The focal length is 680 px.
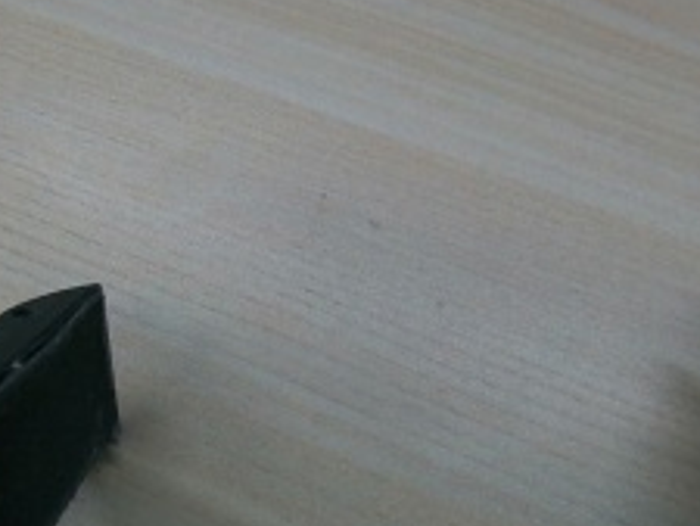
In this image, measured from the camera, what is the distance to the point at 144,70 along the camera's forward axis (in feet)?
0.449

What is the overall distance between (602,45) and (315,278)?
0.080m

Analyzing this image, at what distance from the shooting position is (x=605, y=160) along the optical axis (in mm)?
127

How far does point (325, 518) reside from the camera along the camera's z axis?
0.320 feet

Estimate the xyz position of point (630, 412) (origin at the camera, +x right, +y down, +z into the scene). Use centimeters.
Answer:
(4.4, 2.3, 10.5)

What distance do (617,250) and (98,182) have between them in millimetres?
94

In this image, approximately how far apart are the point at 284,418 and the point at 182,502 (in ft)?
0.063

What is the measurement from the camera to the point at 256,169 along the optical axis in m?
0.126

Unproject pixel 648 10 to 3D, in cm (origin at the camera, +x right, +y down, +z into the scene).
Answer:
(6.5, -5.4, 14.5)

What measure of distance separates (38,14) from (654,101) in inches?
5.02

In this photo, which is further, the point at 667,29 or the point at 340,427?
the point at 667,29

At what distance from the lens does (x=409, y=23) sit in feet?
0.469

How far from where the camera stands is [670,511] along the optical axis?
98mm

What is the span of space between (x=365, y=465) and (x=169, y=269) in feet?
0.154

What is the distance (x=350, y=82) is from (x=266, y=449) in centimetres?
7.3

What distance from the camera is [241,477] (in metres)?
0.100

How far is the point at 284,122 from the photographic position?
0.429ft

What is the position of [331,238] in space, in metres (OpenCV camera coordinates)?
(-0.003, -0.004, 0.119)

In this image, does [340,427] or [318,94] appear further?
[318,94]

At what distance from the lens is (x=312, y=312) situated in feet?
0.370

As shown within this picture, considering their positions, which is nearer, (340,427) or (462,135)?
(340,427)
